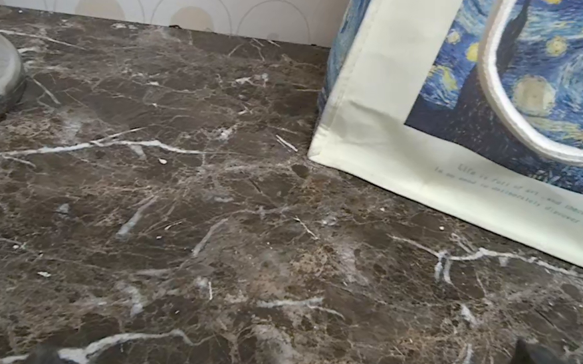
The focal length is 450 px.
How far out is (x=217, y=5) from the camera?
0.56m

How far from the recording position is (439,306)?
1.129 ft

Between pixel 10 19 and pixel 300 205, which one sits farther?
pixel 10 19

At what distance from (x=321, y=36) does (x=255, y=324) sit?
16.80 inches

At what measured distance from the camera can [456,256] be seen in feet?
1.26

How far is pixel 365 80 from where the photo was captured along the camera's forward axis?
1.143 feet

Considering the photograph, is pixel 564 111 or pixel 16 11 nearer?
pixel 564 111

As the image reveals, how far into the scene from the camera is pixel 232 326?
0.969 ft

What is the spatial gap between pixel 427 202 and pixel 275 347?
19.3cm

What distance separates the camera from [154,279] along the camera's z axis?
0.994 ft

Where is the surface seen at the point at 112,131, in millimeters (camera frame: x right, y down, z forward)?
(-153, -42, 380)

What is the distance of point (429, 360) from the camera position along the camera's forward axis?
0.31 meters

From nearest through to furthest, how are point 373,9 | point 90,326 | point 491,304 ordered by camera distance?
1. point 90,326
2. point 373,9
3. point 491,304

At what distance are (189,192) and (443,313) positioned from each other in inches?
8.18

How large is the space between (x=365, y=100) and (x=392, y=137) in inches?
1.61

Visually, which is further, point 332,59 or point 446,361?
point 332,59

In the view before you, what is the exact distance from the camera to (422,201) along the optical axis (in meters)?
0.41

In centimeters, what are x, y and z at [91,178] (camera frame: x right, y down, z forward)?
(-15.3, -0.5, 34.3)

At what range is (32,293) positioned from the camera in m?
0.28

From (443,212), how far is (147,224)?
10.09 inches

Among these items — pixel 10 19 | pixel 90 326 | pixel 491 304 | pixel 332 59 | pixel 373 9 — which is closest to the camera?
pixel 90 326

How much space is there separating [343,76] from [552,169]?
7.34 inches

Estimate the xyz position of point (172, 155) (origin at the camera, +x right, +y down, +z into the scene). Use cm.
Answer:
(-10.1, -2.4, 38.0)
